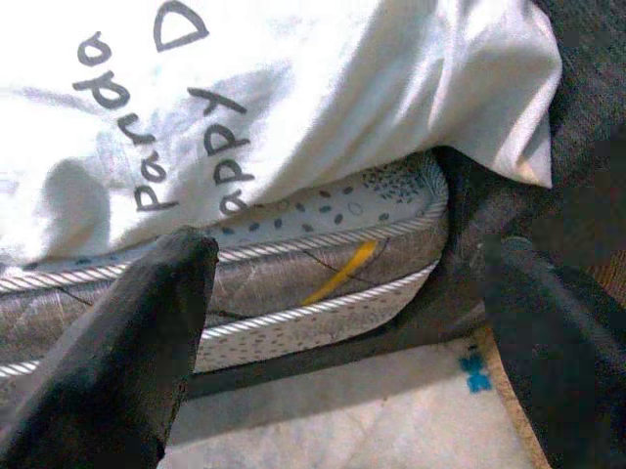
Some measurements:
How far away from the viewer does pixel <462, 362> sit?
Around 68.6 centimetres
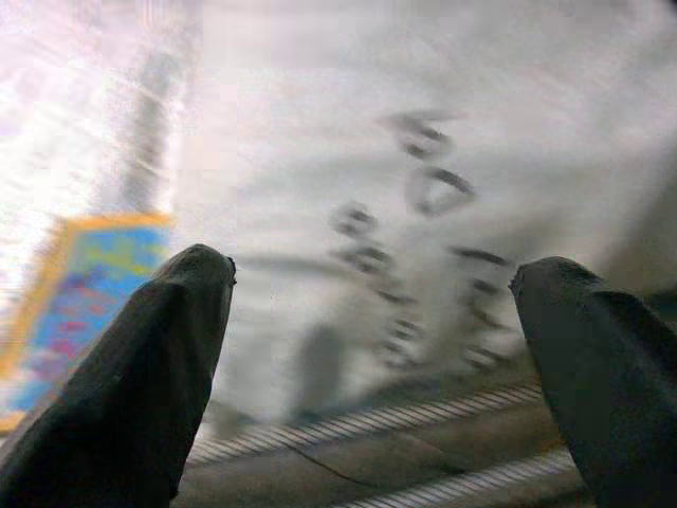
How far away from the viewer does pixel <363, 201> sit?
Around 19.5 centimetres
